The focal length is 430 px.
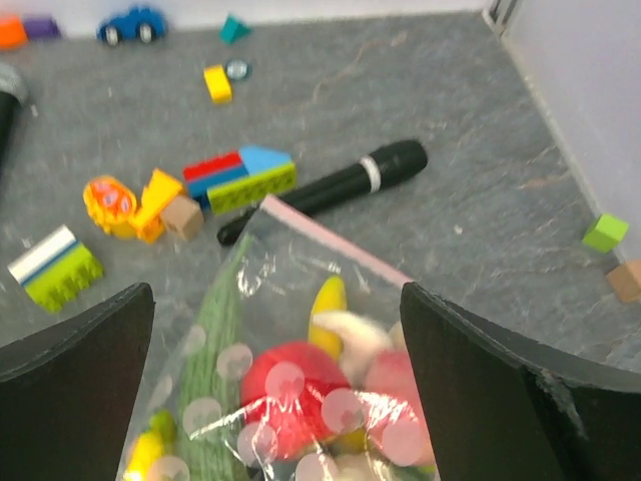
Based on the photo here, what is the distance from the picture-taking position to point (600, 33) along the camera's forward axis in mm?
512

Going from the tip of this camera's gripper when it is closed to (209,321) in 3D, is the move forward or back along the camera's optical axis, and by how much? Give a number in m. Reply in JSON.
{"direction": "forward", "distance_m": 0.165}

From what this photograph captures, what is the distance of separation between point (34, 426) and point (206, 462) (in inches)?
8.26

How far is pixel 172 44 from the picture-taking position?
59.9 centimetres

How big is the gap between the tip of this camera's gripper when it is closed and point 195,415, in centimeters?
16.8

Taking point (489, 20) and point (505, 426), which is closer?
point (505, 426)

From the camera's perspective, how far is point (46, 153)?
48.8 centimetres

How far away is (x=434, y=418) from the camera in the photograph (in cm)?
12.2

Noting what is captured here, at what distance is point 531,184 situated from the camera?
50.0 centimetres

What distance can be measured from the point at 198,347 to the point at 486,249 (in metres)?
0.304

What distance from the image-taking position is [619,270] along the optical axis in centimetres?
42.9

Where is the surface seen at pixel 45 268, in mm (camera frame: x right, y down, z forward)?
(-256, 26, 379)

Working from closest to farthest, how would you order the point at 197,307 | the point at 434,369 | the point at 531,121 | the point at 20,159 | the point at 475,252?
the point at 434,369, the point at 197,307, the point at 475,252, the point at 20,159, the point at 531,121

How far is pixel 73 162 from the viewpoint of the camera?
48.3 centimetres

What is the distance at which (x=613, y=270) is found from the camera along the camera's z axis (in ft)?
1.473

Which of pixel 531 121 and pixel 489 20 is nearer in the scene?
pixel 531 121

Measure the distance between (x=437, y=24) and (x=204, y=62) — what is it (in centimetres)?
34.0

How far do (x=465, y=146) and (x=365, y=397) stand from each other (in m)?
0.351

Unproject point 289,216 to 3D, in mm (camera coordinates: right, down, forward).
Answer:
(-29, -22, 405)

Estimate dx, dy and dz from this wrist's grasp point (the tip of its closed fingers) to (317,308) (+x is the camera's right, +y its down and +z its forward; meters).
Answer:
(0.012, 0.039, 0.212)

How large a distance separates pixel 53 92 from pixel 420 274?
51.6 centimetres

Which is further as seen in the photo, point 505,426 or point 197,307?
point 197,307

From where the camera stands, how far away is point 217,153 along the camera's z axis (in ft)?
1.640

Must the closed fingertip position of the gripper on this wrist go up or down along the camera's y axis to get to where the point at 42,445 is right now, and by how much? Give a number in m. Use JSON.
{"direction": "down", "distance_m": 0.021}

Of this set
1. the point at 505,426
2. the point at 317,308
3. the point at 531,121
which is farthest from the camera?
the point at 531,121

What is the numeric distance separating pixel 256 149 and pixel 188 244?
0.125 meters

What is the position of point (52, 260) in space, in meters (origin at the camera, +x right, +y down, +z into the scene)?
(-0.252, 0.018, 0.384)
